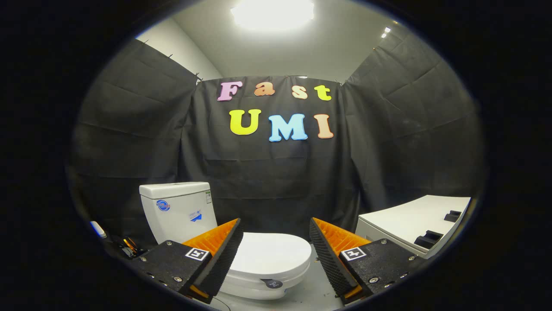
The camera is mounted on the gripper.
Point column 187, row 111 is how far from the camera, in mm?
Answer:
1268 millimeters.
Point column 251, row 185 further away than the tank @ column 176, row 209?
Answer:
Yes.
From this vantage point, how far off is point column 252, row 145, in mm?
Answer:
1263 millimeters.
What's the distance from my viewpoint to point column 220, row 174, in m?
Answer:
1.182 meters.
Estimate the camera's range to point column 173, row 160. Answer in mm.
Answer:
1064 millimeters.
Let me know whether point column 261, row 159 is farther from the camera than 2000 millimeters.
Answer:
No.
